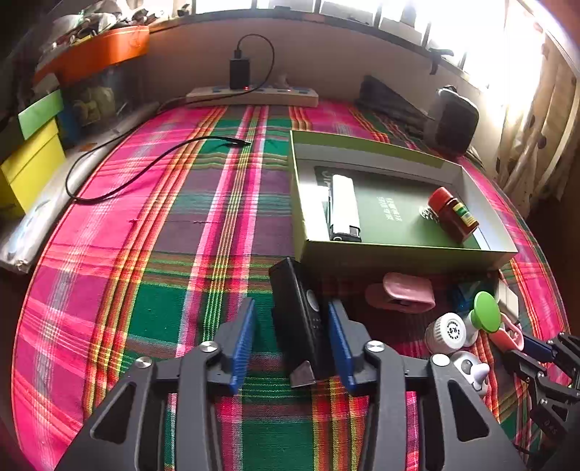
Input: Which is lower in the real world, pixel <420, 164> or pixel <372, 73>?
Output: Pixel <420, 164>.
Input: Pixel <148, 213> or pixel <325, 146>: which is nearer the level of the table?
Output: Pixel <148, 213>.
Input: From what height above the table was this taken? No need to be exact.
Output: 13 centimeters.
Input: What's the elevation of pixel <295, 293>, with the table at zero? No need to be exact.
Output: 3 centimeters.
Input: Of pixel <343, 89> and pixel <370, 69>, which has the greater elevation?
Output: Pixel <370, 69>.
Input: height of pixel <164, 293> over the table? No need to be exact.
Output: 0 centimeters.
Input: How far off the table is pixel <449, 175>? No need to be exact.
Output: 2 centimeters.
